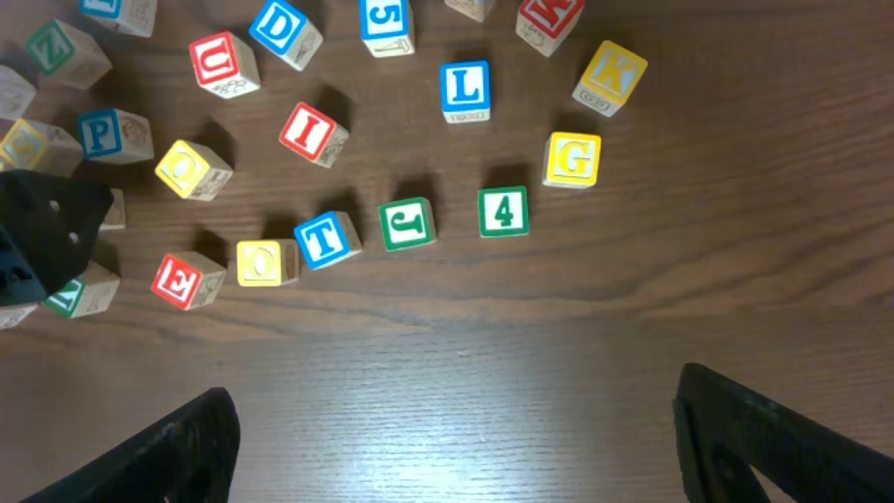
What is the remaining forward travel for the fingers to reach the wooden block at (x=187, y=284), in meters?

Around 0.195 m to go.

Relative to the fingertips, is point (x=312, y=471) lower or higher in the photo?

In the photo, point (x=312, y=471) appears lower than the fingertips.

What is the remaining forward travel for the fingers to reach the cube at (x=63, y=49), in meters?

Around 0.262 m to go.

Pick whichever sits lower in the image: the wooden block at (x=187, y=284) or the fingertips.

In the image, the fingertips appear lower than the wooden block at (x=187, y=284).

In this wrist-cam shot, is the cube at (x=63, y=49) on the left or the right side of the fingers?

Looks like left.

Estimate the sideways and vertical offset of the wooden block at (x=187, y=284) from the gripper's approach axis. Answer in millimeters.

You'd move 174 mm left and 77 mm down.

